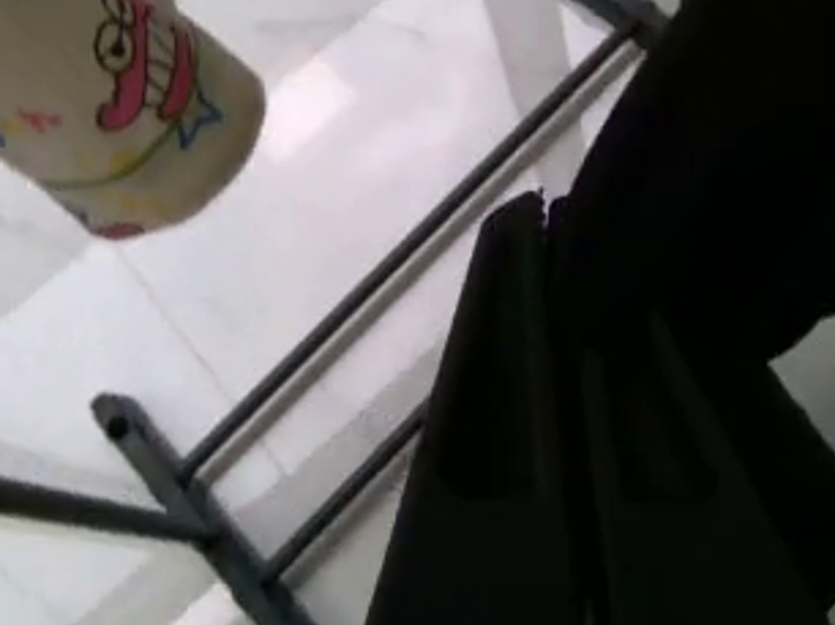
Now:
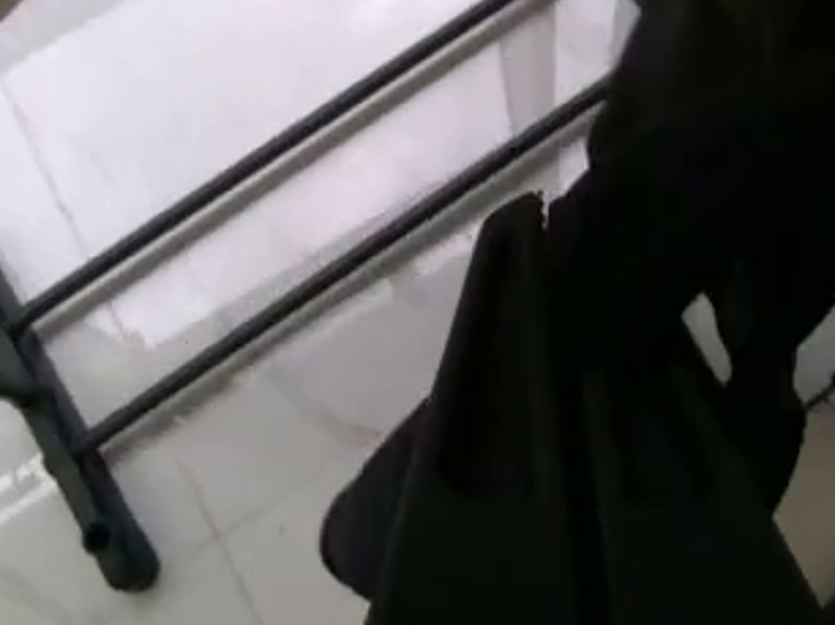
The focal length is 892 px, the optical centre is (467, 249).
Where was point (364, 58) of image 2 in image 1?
[447, 174]
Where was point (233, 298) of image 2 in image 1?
[374, 413]
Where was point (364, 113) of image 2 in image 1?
[457, 222]
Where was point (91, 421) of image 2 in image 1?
[268, 553]
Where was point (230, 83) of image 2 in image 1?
[331, 220]
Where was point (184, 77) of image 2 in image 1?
[289, 223]
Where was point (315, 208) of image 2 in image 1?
[431, 316]
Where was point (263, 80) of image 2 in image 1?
[360, 211]
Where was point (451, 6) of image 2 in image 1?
[515, 113]
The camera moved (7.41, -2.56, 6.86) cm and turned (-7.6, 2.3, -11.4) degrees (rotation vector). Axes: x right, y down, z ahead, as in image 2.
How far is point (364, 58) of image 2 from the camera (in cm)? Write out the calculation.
Same point in image 1: (447, 174)
Lens distortion: small
Without the rotation = (447, 174) rotated by (7.6, -2.3, 11.4) degrees = (438, 47)
Disparity in x = 438 - 364 = 74 px
Pixels from centre = 438 - 467 = -29 px
Depth = (focal length * move right - pixels from centre * move ahead) / disparity = (892 * 7.41 - (-29) * 6.86) / 74 = (6609.72 - (-198.94)) / 74 = 6808.66 / 74 = 92.0 cm
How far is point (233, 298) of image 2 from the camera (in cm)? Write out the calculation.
Same point in image 1: (374, 413)
Lens distortion: small
Without the rotation = (374, 413) rotated by (7.6, -2.3, 11.4) degrees = (321, 269)
Disparity in x = 321 - 233 = 88 px
Pixels from centre = 321 - 467 = -146 px
Depth = (focal length * move right - pixels from centre * move ahead) / disparity = (892 * 7.41 - (-146) * 6.86) / 88 = (6609.72 - (-1001.56)) / 88 = 7611.28 / 88 = 86.5 cm
